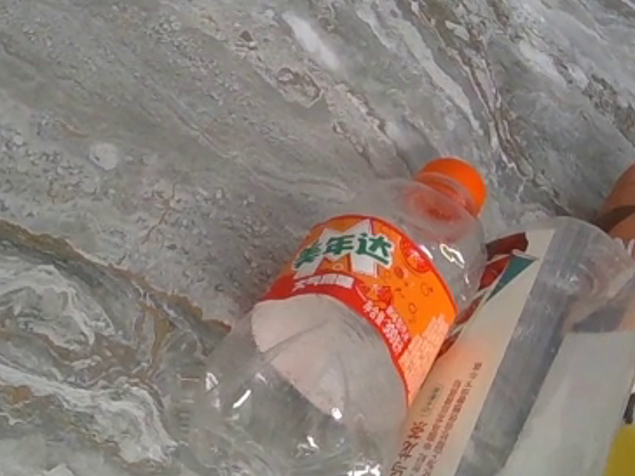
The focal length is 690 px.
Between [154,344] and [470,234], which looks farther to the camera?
[470,234]

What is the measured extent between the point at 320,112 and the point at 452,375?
0.400 feet

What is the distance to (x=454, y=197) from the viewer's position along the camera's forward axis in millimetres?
275

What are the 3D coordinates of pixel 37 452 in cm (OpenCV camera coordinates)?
(-8.3, 6.3, 19.8)

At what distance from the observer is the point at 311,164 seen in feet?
0.925

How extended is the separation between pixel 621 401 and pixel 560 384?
30 millimetres

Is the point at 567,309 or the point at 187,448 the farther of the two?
the point at 567,309

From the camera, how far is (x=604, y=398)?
0.814ft

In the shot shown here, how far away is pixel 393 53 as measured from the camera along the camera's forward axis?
1.072ft

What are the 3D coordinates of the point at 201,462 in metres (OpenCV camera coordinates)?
(-0.038, 0.074, 0.225)

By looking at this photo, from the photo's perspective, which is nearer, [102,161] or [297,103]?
[102,161]

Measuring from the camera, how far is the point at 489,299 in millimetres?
255

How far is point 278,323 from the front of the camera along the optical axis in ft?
0.667

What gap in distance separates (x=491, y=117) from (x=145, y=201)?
194 mm

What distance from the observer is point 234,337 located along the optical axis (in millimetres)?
212

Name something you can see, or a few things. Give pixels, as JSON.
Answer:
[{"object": "clear white-labelled bottle", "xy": [506, 433]}]

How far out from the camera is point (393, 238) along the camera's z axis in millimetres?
230

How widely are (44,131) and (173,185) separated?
0.049 m
